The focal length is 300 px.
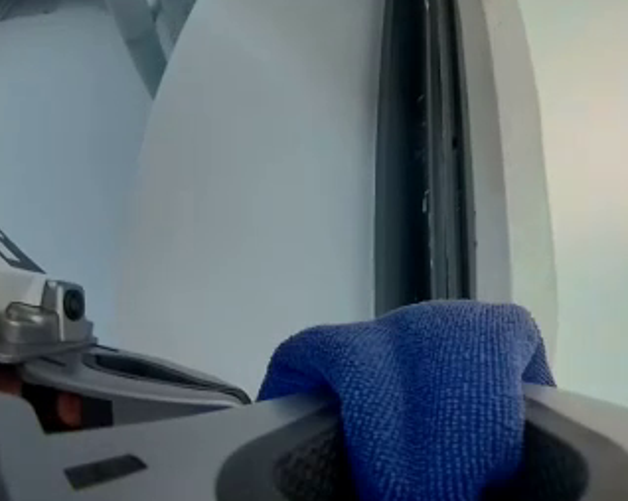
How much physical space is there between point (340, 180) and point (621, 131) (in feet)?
0.917

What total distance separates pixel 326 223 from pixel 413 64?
223mm

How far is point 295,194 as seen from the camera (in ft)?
1.074

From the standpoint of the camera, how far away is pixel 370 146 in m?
0.344

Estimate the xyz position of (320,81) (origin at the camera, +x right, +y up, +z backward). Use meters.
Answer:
(-0.003, 0.203, -0.342)

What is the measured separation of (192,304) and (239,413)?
9.52 inches

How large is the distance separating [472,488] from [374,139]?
1.151 feet

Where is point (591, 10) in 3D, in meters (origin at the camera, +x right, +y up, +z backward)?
(0.218, 0.215, -0.133)

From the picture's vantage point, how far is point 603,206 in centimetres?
14.9

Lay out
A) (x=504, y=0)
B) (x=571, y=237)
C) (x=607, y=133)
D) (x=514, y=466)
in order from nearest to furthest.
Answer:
(x=514, y=466)
(x=607, y=133)
(x=571, y=237)
(x=504, y=0)

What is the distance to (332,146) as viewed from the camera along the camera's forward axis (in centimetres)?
33.7

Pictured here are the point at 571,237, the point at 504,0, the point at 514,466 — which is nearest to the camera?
the point at 514,466

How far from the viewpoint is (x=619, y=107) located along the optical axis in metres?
0.126

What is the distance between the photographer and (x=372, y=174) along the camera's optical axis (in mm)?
341

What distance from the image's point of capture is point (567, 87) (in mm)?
173

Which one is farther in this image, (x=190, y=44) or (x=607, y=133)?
(x=190, y=44)

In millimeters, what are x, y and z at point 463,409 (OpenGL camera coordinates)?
(34, -41, -64)

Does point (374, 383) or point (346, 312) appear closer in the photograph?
point (374, 383)

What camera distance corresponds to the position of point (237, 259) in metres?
0.315

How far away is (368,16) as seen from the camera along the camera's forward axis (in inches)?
14.18

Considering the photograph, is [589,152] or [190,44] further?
[190,44]

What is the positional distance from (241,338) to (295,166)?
0.184 metres

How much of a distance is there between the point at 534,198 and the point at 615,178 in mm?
86
